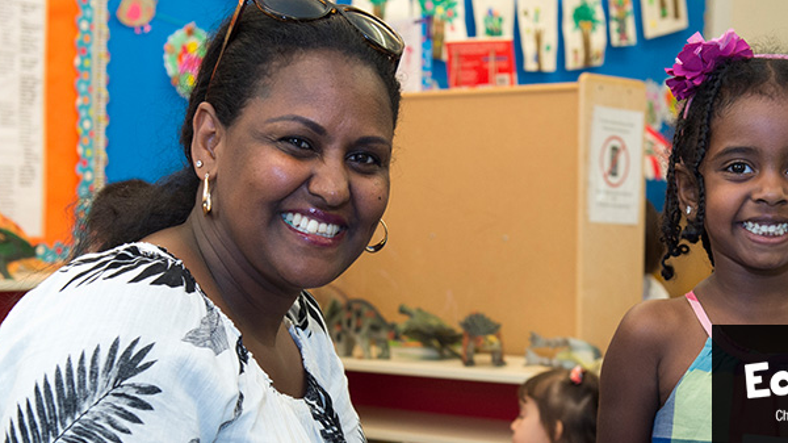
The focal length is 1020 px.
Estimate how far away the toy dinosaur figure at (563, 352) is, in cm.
321.7
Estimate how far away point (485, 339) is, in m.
3.32
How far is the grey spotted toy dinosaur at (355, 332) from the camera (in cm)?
352.9
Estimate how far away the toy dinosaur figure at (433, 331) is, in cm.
341.4
